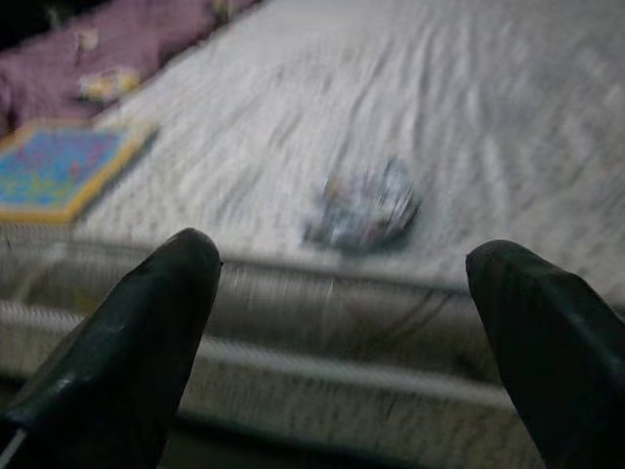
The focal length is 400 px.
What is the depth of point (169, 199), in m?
0.301
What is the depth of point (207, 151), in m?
0.347
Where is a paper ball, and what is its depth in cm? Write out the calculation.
Pixel: (366, 206)
Opposite edges: (303, 225), (416, 195)
Size in the image = √((416 − 303)² + (225 − 195)²) = 117 px
Actual size ≈ 7.6 cm
Distance = focal length × actual size ÷ size in the image = 400 × 7.6 ÷ 117 = 26.0 cm
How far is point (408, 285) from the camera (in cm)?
21.1
